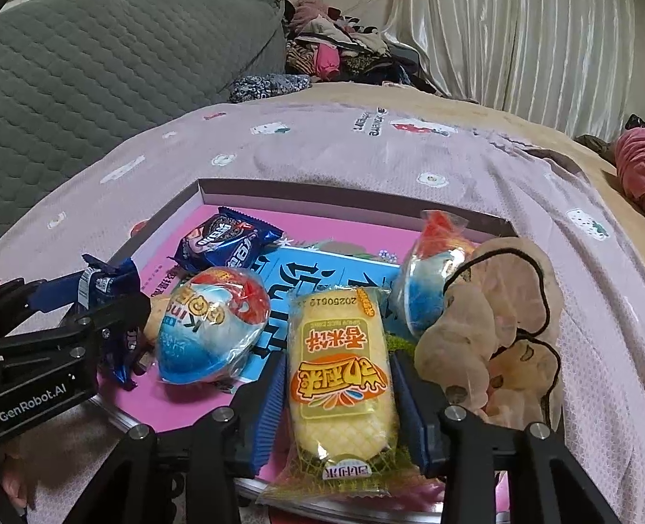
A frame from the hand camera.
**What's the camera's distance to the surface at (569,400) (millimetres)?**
112mm from the camera.

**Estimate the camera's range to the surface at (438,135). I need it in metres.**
Depth: 0.467m.

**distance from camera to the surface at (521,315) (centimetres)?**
Around 10.3cm.

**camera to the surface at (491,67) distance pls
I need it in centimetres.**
I'd estimate 163.2cm.

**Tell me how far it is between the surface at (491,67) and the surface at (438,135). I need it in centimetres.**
207.2cm

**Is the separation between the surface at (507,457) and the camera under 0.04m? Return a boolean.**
false

